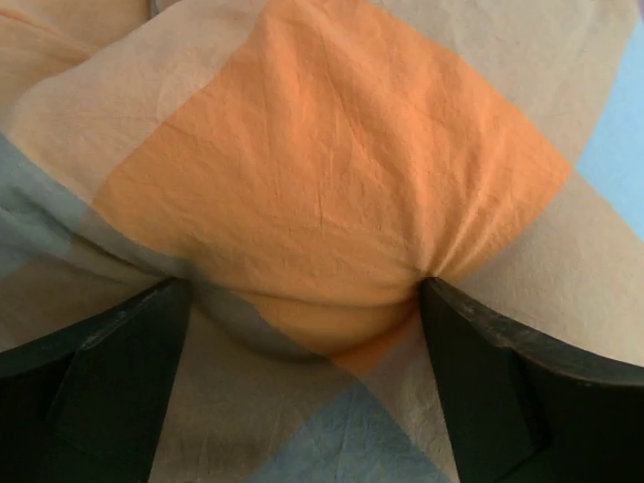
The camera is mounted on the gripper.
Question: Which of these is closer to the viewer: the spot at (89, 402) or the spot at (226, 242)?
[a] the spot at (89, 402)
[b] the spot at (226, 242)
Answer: a

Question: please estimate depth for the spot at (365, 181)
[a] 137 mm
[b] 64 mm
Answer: a

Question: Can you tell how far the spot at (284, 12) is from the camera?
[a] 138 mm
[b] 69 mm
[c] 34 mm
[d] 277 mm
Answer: a

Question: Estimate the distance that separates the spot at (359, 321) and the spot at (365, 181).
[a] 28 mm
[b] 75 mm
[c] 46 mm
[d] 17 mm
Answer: c

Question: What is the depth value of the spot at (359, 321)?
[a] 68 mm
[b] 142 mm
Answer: b

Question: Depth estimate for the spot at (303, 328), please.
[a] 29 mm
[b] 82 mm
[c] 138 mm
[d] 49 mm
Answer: c

